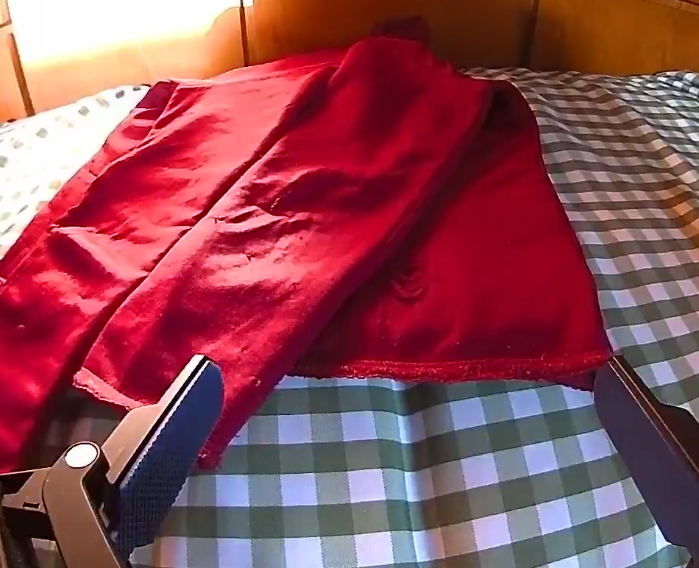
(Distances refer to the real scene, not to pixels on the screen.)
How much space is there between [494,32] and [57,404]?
2.104 ft

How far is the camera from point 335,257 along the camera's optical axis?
0.235 m

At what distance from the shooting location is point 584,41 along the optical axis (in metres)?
0.541

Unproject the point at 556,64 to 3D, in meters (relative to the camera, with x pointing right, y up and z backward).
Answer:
(0.305, 0.327, -0.572)

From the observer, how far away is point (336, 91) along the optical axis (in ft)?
1.165

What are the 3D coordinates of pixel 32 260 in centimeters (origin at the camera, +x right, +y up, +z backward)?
(-21.7, 0.9, -25.4)

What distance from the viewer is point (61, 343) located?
203 mm

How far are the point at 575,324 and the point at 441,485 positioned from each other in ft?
0.320

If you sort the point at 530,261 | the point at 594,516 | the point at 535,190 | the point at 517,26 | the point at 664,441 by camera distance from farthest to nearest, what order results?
the point at 517,26, the point at 535,190, the point at 530,261, the point at 594,516, the point at 664,441

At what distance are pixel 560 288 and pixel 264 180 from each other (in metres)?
0.185

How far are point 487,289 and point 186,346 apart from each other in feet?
0.484

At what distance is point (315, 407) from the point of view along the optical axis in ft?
0.690

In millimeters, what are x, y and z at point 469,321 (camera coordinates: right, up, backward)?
(56, -18, -208)

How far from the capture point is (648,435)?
0.073 m

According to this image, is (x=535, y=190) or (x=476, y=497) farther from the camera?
(x=535, y=190)

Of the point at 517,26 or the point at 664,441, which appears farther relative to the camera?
the point at 517,26

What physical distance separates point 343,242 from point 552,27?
53.0cm

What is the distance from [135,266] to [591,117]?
46.9 cm

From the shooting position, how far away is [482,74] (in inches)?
19.65

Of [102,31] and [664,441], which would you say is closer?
[664,441]

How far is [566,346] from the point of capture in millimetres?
189

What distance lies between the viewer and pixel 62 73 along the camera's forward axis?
0.546 meters

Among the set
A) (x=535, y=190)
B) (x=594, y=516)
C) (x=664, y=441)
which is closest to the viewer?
(x=664, y=441)
